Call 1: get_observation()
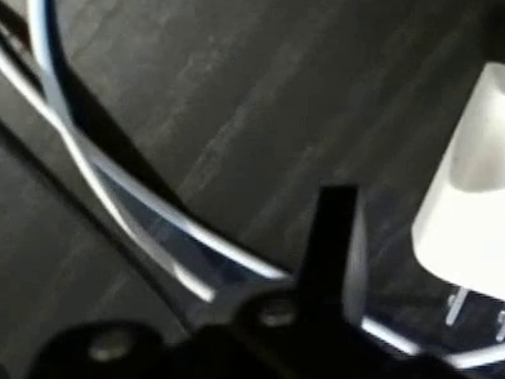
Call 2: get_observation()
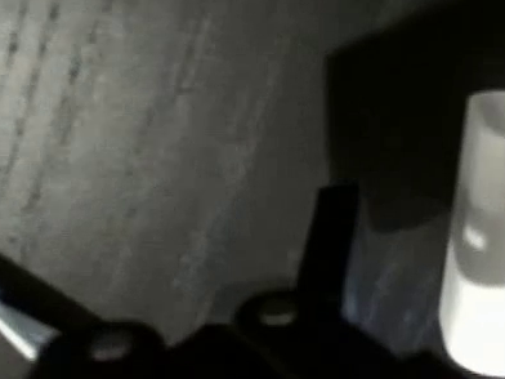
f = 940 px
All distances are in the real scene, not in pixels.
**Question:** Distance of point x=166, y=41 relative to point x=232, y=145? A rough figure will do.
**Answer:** roughly 22mm

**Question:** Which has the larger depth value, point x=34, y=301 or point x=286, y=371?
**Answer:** My answer is point x=34, y=301.

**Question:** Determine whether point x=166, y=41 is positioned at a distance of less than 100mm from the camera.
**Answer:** no

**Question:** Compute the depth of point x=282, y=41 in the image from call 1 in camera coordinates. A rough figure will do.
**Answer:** Looks like 210mm.

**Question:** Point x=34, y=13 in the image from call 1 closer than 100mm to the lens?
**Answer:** no

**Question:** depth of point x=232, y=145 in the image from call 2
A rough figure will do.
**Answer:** 174mm, roughly.

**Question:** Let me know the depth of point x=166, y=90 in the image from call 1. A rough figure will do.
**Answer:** Depth: 218mm.

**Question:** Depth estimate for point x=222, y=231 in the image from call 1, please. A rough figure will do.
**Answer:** Close to 231mm.

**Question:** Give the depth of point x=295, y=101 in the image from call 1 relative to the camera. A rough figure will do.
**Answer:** Roughly 215mm from the viewpoint.

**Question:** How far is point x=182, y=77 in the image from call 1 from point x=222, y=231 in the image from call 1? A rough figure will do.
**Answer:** The distance is about 39mm.

